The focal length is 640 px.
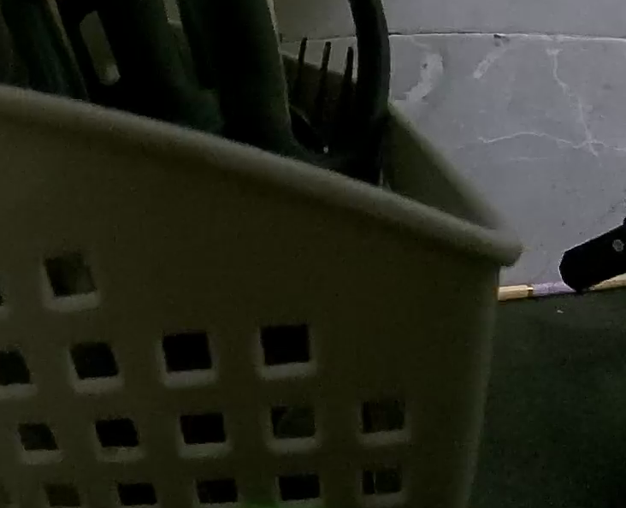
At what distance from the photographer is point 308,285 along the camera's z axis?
6.2 centimetres

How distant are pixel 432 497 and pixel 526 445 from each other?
0.536 ft

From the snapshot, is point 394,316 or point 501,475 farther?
point 501,475

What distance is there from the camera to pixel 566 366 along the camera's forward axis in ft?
0.87

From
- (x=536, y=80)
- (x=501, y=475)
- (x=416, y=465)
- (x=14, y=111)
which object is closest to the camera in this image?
(x=14, y=111)

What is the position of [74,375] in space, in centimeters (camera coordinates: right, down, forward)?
(-2.5, 1.3, 6.4)

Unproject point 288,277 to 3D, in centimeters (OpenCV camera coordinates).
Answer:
(-0.2, 0.2, 6.2)

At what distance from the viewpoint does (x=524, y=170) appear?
444 millimetres

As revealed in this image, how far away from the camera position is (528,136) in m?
0.43

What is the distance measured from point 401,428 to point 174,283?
3.1 cm

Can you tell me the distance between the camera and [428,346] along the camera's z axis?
0.07 metres

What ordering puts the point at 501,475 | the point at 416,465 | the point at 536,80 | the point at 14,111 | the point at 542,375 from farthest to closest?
the point at 536,80, the point at 542,375, the point at 501,475, the point at 416,465, the point at 14,111

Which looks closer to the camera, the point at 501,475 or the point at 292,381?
the point at 292,381

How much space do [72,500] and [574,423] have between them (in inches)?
8.20

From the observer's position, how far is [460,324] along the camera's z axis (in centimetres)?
6.5

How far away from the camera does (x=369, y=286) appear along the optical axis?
63 millimetres

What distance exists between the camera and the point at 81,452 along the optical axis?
6.7cm

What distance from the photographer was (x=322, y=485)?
72 mm

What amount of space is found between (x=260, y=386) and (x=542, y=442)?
0.616ft

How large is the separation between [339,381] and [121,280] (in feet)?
0.08

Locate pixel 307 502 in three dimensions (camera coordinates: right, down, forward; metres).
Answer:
(0.000, 0.030, 0.073)

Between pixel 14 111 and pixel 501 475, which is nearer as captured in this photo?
pixel 14 111
